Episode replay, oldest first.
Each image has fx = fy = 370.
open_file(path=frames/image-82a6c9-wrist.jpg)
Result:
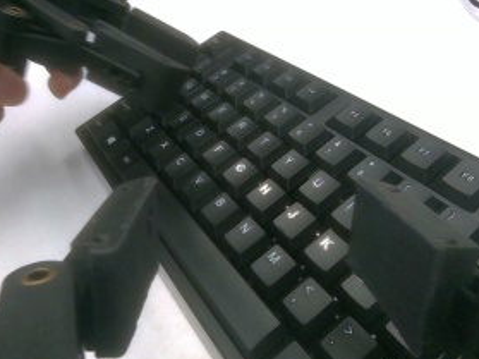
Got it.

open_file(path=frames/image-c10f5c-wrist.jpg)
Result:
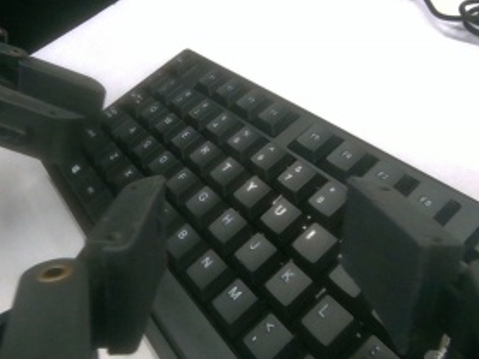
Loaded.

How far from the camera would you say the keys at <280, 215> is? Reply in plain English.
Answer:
The depth of the keys at <280, 215> is 15.8 cm.
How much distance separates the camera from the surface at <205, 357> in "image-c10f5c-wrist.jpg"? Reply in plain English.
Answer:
In camera coordinates, the surface at <205, 357> in "image-c10f5c-wrist.jpg" has a depth of 13.3 cm.
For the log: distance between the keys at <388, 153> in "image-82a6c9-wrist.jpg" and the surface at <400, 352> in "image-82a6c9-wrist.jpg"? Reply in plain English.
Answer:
The 3D distance between the keys at <388, 153> in "image-82a6c9-wrist.jpg" and the surface at <400, 352> in "image-82a6c9-wrist.jpg" comes to 8.1 cm.
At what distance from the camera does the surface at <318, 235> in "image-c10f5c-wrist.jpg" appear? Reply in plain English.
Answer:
The estimated depth of the surface at <318, 235> in "image-c10f5c-wrist.jpg" from the camera is 14.8 cm.
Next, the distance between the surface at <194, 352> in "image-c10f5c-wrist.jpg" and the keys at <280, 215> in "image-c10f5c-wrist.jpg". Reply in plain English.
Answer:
The direct distance between the surface at <194, 352> in "image-c10f5c-wrist.jpg" and the keys at <280, 215> in "image-c10f5c-wrist.jpg" works out to 6.3 cm.
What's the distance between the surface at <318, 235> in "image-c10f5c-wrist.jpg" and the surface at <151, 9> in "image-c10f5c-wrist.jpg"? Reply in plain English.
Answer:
distance from the surface at <318, 235> in "image-c10f5c-wrist.jpg" to the surface at <151, 9> in "image-c10f5c-wrist.jpg" is roughly 31.3 cm
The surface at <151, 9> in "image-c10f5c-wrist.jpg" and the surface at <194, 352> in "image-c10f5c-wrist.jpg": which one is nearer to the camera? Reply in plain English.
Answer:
Of the surface at <194, 352> in "image-c10f5c-wrist.jpg" and the surface at <151, 9> in "image-c10f5c-wrist.jpg", the one nearer the lens is the surface at <194, 352> in "image-c10f5c-wrist.jpg".
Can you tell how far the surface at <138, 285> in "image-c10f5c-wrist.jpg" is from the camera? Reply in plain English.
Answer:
Looking through the camera, the surface at <138, 285> in "image-c10f5c-wrist.jpg" is about 7.1 cm away.
